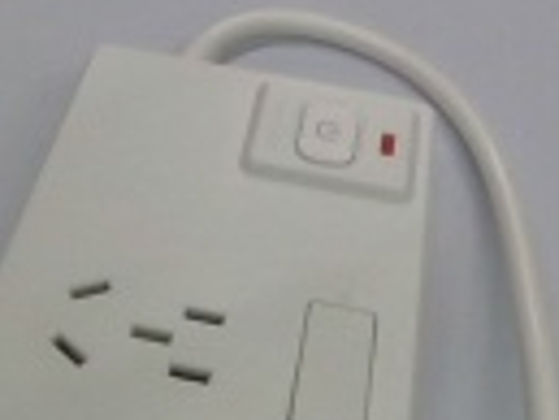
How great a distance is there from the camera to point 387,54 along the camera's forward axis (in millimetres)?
264

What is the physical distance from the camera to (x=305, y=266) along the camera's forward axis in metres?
0.196

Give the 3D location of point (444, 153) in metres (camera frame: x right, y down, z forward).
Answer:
(0.043, -0.015, 0.252)

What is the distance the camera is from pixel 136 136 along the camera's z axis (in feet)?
0.695

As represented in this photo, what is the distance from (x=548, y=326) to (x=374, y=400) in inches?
2.41

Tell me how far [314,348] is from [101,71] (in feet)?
0.284

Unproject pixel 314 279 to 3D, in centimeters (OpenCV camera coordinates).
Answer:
(0.7, 1.4, 19.4)

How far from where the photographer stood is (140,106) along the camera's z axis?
0.217 metres

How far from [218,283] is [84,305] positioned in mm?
27

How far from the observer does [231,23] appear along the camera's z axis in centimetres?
26.0

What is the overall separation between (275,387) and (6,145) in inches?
4.09

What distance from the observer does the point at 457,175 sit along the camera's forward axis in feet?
0.813

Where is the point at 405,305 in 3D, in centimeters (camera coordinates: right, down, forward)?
(2.5, 1.9, 19.4)

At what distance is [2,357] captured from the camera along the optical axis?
0.176m

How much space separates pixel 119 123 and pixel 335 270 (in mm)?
61

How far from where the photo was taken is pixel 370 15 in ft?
0.930

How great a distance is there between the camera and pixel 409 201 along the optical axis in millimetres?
209
